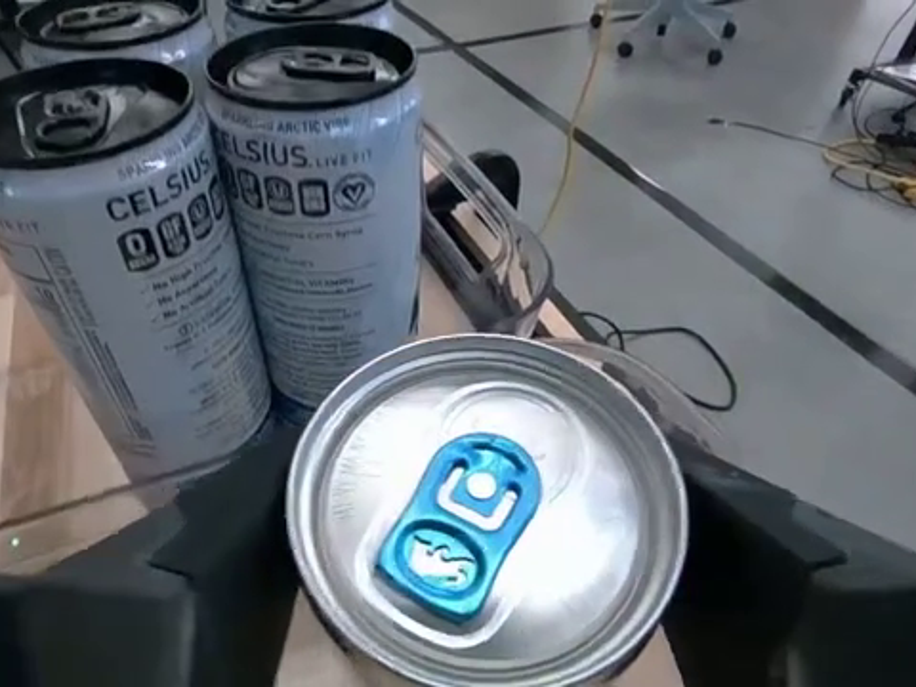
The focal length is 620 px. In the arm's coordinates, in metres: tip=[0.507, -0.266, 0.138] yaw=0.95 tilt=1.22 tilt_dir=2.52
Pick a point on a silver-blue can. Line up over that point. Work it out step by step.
Silver-blue can: at (483, 514)
Spot straight below the gripper: (462, 452)
Error right in the picture ≈ 0.000 m
Error up in the picture ≈ -0.024 m
Picture right, in the arm's axes = (cos(yaw), sin(yaw)) = (cos(0.95), sin(0.95)) = (0.582, 0.813)
Picture up, in the arm's axes = (-sin(yaw), cos(yaw)) = (-0.813, 0.582)
Move = error right * picture right + error up * picture up = 0.000 * (0.582, 0.813) + (-0.024) * (-0.813, 0.582) = (0.020, -0.014) m
New position = tip + move = (0.507, -0.266) + (0.020, -0.014) = (0.527, -0.280) m
Length of the move = sqrt(0.020^2 + (-0.014)^2) = 0.024 m
Lined up before moving (within 0.02 m)? 0.024 >= 0.02, so no
